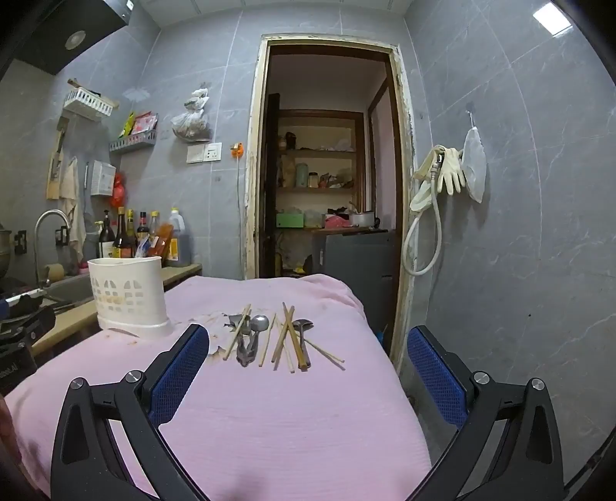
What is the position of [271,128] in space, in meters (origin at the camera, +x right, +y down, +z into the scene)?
(-0.290, -1.080, 1.776)

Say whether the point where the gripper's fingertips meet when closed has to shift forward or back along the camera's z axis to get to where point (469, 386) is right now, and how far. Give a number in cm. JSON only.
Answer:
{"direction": "back", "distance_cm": 7.3}

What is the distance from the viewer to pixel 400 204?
1075mm

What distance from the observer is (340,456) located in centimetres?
14.1

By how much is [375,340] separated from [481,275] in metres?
0.584

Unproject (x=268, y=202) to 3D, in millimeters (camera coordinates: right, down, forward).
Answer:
(-292, -438, 1839)

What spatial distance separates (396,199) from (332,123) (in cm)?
155.3

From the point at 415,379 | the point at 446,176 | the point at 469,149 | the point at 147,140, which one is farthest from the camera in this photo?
the point at 415,379

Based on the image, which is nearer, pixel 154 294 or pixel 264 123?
pixel 154 294

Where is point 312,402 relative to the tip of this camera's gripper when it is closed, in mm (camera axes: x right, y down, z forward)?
(6, 115, 86)

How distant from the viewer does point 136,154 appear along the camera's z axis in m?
0.918

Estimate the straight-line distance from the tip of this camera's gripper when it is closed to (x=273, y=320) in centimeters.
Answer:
32.6

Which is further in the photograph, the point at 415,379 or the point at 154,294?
the point at 415,379

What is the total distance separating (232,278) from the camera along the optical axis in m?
1.018

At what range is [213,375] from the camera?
0.250m

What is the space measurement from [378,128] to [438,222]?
1.369 metres

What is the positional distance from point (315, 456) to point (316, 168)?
239.0 centimetres

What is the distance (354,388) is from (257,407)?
109 millimetres

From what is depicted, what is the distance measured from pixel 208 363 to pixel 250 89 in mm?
1137

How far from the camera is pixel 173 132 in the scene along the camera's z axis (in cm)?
91.3

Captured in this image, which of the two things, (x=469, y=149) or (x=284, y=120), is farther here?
(x=284, y=120)

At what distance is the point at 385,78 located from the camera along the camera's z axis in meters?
1.383

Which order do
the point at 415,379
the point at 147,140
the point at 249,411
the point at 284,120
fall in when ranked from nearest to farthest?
the point at 249,411 < the point at 147,140 < the point at 415,379 < the point at 284,120

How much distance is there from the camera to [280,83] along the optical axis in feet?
6.147

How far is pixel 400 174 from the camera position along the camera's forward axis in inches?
41.00

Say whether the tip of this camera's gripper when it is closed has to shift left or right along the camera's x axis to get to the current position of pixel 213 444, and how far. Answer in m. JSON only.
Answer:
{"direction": "left", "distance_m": 0.081}

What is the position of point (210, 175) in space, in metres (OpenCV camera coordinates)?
(-0.424, -0.363, 0.952)
